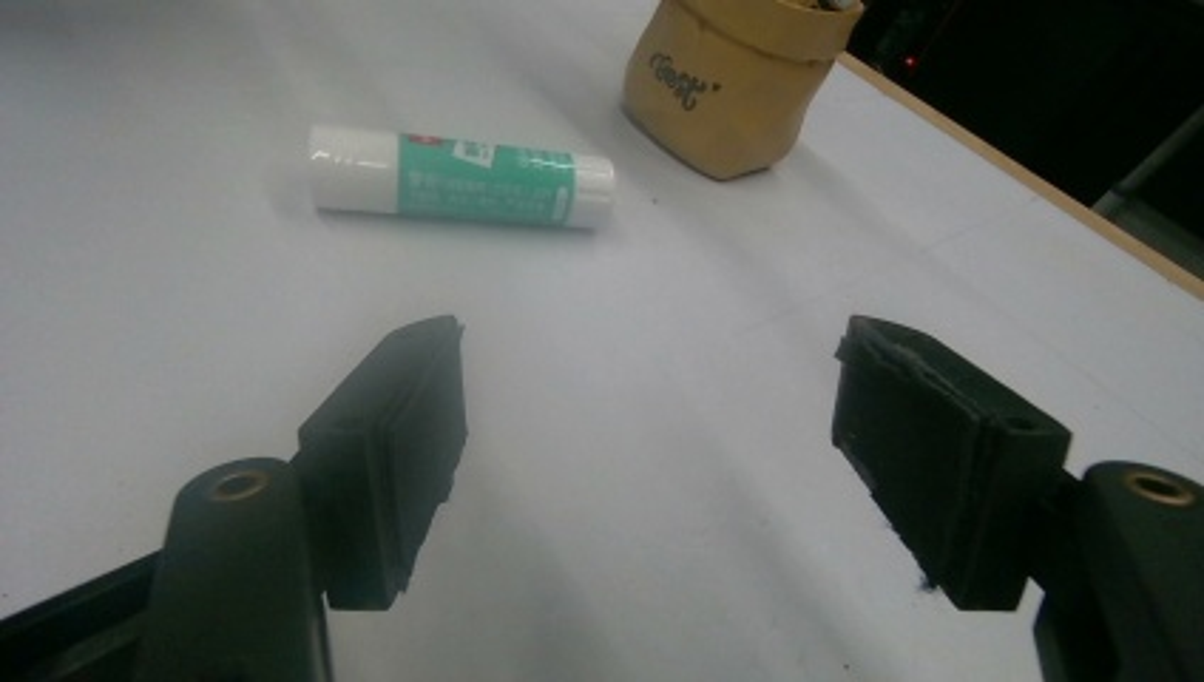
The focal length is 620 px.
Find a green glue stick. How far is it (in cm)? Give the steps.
Pixel: (418, 177)
Opposite edges: (310, 165), (610, 193)
Apparent size = √((610 - 310)² + (193 - 165)²) = 301 px
Actual size ≈ 9.4 cm
Depth = focal length × actual size / apparent size = 620 × 9.4 / 301 = 19.4 cm
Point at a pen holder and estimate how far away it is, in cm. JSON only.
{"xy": [728, 63], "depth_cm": 24.3}
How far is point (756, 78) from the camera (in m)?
0.243
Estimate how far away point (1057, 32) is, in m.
1.374
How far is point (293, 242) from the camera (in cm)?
18.6
